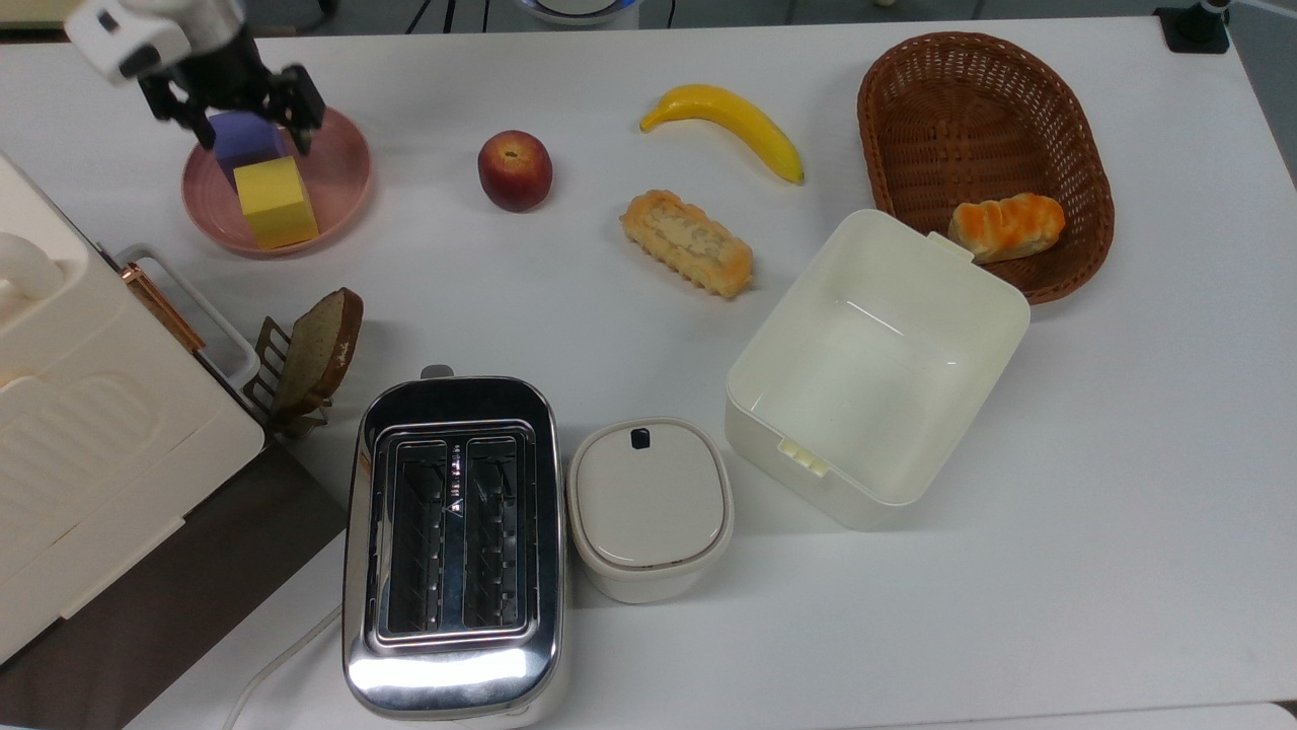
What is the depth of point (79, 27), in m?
0.69
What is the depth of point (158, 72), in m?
0.79
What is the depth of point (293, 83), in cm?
79.3
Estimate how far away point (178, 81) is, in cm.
76.0
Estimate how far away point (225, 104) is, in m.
0.82
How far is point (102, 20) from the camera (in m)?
0.68
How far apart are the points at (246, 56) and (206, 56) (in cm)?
3.8
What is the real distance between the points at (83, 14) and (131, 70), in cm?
5.2
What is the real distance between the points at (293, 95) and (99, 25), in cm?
15.7
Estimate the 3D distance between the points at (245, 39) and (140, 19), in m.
0.09
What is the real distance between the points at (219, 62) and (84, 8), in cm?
9.7
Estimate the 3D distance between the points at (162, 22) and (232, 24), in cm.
5.4
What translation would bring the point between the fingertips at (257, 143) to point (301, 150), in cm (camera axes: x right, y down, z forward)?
4.6, 0.9, -0.8
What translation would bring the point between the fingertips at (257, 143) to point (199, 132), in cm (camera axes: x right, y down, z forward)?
-4.3, -0.3, -3.0
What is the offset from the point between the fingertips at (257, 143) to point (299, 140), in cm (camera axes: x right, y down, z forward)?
5.0, 0.3, -2.3
